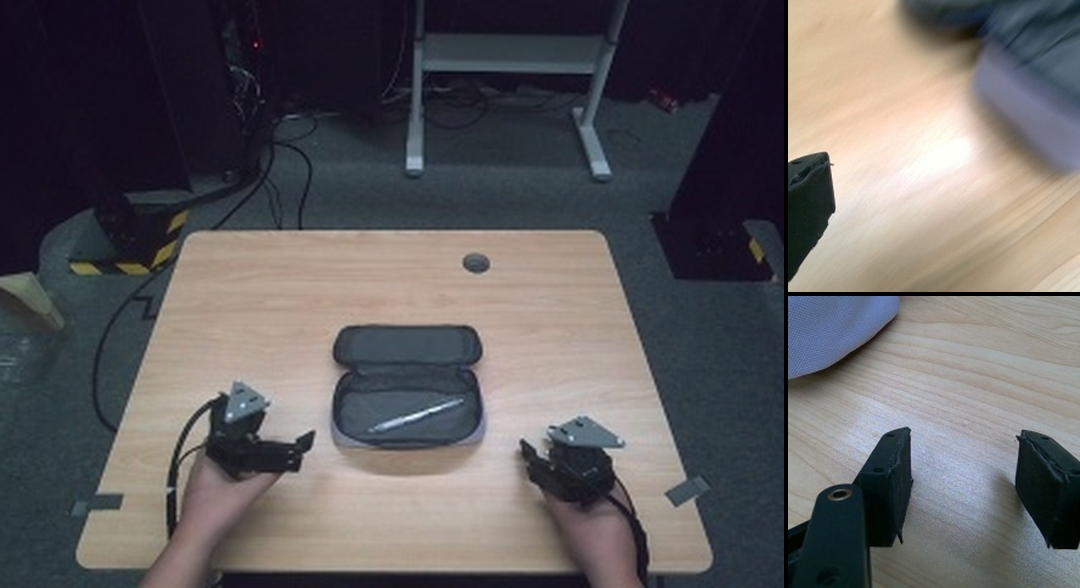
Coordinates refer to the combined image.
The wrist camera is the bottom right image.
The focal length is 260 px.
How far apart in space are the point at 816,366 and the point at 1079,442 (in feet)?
0.407

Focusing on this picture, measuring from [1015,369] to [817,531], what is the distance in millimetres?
126

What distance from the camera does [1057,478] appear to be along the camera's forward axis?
0.069 meters

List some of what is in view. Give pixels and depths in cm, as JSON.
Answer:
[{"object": "case", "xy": [789, 338], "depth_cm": 10.2}]

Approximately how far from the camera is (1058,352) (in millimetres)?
152

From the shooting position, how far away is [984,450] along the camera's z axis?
118mm

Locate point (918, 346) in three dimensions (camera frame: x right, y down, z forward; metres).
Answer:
(-0.008, -0.054, 0.149)

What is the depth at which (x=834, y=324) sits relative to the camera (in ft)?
0.379

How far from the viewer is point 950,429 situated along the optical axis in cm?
12.3

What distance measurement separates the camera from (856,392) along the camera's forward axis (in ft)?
0.431

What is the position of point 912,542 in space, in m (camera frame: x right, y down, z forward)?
(-0.008, 0.037, 0.097)

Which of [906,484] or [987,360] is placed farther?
[987,360]

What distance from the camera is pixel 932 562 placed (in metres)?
0.094

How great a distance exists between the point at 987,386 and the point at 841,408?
0.240ft

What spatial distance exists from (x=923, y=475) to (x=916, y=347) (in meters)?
0.077

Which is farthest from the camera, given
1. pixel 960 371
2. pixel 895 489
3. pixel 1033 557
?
pixel 960 371

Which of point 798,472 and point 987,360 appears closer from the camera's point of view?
point 798,472

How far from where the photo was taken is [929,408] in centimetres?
12.8
